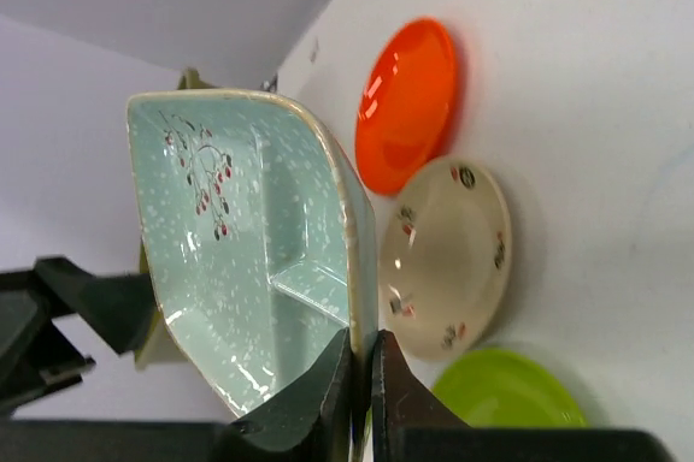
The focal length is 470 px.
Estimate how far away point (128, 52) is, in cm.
77.5
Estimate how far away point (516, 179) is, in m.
0.31
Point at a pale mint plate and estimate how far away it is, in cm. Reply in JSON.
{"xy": [256, 211], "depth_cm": 19.3}
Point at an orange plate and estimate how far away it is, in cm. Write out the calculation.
Position in the image: (411, 90)
Edges: (386, 194), (428, 18)
Apparent size = √((428 - 386)² + (194 - 18)²) = 181 px
Actual size ≈ 14.9 cm
Depth = focal length × actual size / apparent size = 470 × 14.9 / 181 = 38.7 cm
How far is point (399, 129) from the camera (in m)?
0.43
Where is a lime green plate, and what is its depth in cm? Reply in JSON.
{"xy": [494, 388], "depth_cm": 30.0}
